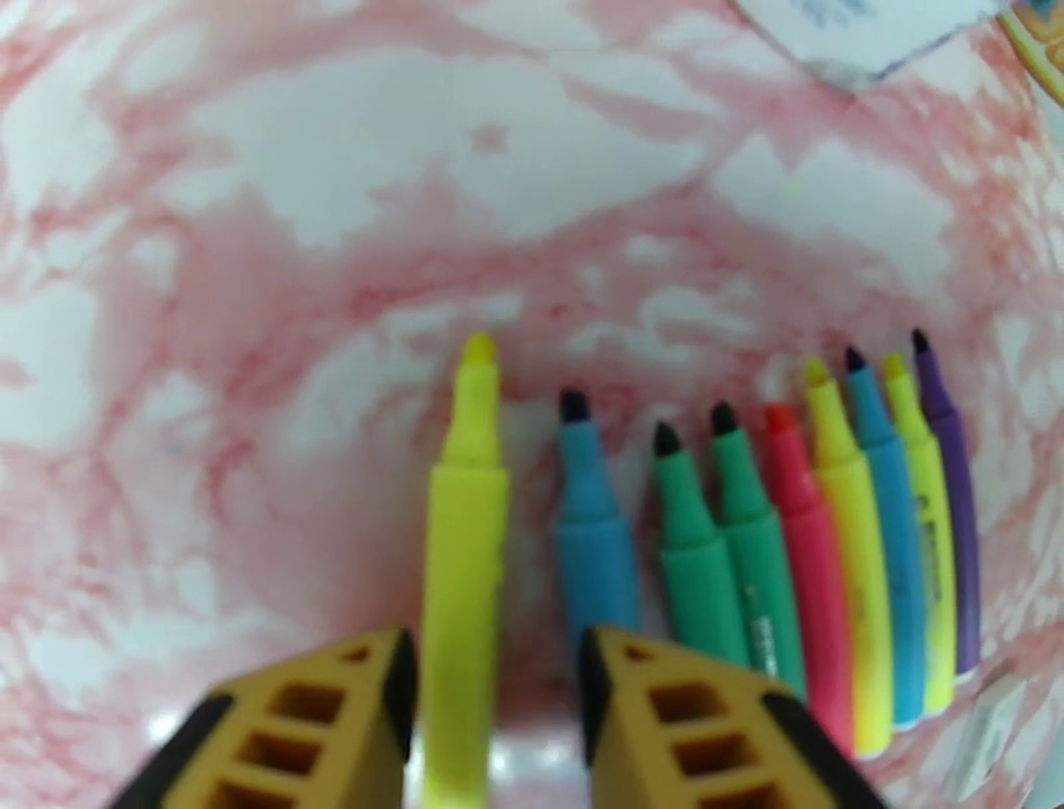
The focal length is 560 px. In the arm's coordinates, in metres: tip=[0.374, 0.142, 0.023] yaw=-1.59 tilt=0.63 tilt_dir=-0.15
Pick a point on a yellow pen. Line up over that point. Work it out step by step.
Yellow pen: pixel (463, 560)
Spot straight below the gripper: (509, 639)
Offset right in the image ≈ -0.008 m
Offset up in the image ≈ 0.018 m
Image right, in the arm's axes = (cos(yaw), sin(yaw)) = (cos(-1.59), sin(-1.59)) = (-0.019, -1.000)
Image up, in the arm's axes = (-sin(yaw), cos(yaw)) = (1.000, -0.019)
Move = offset right × image right + offset up × image up = -0.008 × (-0.019, -1.000) + 0.018 × (1.000, -0.019) = (0.018, 0.008) m
Target = tip + move = (0.374, 0.142) + (0.018, 0.008) = (0.392, 0.150) m
Distance to move = √(0.018² + 0.008²) = 0.01970 m
Lined up to begin with (within 0.02 m)? 0.01970 < 0.02, so yes
